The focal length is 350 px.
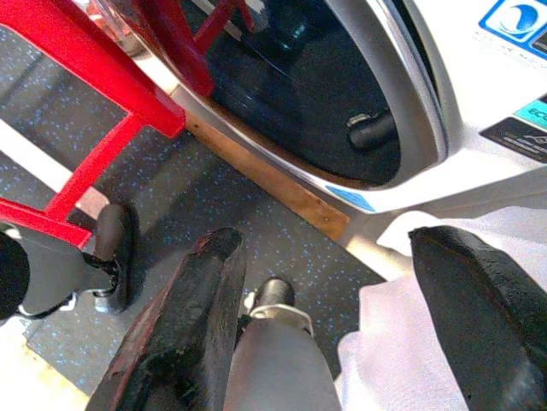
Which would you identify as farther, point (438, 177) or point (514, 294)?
point (438, 177)

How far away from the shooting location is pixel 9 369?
664mm

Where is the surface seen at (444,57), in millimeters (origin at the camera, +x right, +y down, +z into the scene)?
(85, -73, 173)

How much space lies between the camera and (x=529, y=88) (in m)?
0.17

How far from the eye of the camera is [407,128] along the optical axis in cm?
22.1

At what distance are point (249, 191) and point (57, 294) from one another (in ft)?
1.14

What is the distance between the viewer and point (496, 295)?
0.211 ft

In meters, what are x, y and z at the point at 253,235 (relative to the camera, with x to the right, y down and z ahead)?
(-0.041, 0.061, 0.635)

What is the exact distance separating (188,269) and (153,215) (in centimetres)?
60.6

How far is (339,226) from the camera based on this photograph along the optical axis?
2.269 ft

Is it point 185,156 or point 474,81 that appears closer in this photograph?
point 474,81

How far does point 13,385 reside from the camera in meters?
0.66

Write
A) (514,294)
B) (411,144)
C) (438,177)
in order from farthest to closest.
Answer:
1. (438,177)
2. (411,144)
3. (514,294)

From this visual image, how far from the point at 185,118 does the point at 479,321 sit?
634 mm

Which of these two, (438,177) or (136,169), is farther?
(136,169)

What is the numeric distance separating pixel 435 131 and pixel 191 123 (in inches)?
22.49

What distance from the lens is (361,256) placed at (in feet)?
2.23

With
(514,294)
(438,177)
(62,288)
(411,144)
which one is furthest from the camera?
(62,288)

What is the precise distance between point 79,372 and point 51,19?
1.948ft

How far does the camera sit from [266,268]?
2.070ft

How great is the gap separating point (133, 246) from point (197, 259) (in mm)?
618

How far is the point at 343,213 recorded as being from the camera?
69.6 cm

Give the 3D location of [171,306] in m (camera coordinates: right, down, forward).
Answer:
(-0.019, 0.019, 0.062)
